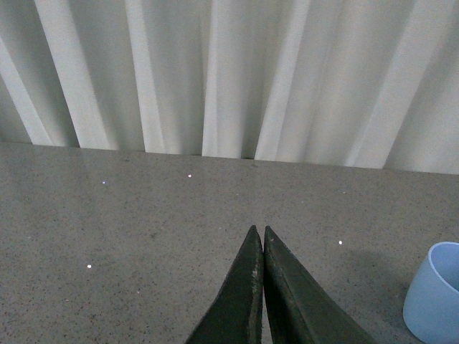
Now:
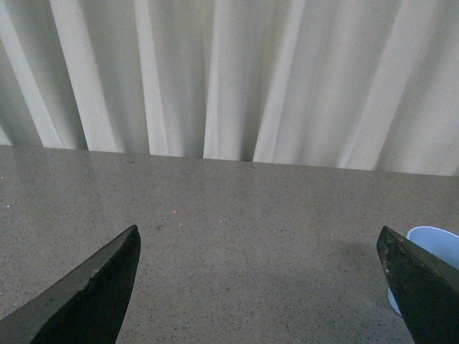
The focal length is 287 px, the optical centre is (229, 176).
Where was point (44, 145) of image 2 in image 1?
[33, 142]
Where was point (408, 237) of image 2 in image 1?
[430, 255]
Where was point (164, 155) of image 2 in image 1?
[160, 153]
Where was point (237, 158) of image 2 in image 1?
[237, 156]
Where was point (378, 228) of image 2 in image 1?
[389, 236]
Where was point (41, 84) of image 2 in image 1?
[26, 78]
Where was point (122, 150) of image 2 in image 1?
[115, 147]
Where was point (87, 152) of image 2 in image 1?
[78, 149]
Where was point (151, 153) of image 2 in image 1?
[146, 150]
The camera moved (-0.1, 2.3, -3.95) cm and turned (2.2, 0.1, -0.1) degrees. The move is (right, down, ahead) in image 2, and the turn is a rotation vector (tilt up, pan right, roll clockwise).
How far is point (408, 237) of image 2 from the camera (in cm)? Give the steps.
In image 1: (430, 255)
Lens distortion: small
Without the rotation = (430, 255) rotated by (-2.2, -0.1, 0.1) degrees = (431, 267)
Disparity in y = 267 − 237 = 30 px
Pixels from centre = 267 − 176 = 91 px
Depth = (focal length × move down − pixels from centre × move ahead) ÷ disparity = (287 × 2.3 − 91 × (-3.95)) ÷ 30 = (660.1 − (-359.45)) ÷ 30 = 1019.55 ÷ 30 = 34.0 cm
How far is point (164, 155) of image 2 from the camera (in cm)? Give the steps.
In image 1: (160, 153)
Lens distortion: small
Without the rotation = (160, 153) rotated by (-2.2, -0.1, 0.1) degrees = (160, 164)
Disparity in y = 164 − 155 = 9 px, too small to triangulate
Depth ≈ 69.5 cm
